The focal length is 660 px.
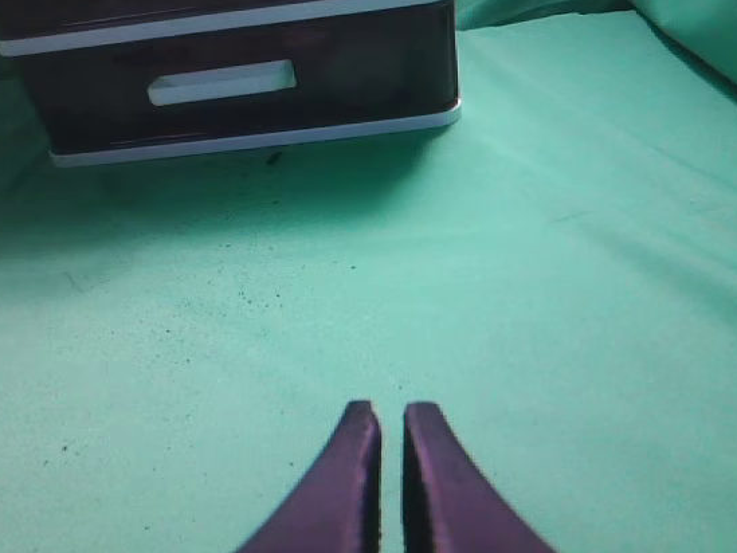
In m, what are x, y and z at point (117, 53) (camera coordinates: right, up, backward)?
(-0.176, 0.158, -0.468)

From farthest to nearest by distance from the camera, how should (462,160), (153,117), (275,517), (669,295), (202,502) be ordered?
(153,117) → (462,160) → (669,295) → (202,502) → (275,517)

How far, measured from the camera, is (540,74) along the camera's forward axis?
0.523 metres

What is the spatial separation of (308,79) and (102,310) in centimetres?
21.3

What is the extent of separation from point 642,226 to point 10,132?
1.786ft

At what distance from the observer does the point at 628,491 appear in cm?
23.5

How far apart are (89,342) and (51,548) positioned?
0.118 meters

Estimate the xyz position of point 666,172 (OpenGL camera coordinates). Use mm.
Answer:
(178, 62, -386)

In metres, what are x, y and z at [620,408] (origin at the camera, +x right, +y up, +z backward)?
(0.101, -0.053, -0.262)

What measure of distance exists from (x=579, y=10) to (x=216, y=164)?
0.389 meters

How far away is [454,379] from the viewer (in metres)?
0.290

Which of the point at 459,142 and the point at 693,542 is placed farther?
the point at 459,142

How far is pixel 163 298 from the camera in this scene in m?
0.373

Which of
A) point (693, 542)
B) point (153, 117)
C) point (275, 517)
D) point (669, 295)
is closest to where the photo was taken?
point (275, 517)

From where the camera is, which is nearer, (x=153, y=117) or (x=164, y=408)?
(x=164, y=408)

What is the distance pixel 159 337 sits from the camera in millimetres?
347

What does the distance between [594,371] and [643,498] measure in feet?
0.196

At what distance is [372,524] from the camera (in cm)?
9.7

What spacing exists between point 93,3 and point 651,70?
1.334ft

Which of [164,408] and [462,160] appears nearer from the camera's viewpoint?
[164,408]

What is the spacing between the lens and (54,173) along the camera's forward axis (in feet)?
1.721

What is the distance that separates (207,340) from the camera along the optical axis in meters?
0.339

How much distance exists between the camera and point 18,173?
1.757 feet
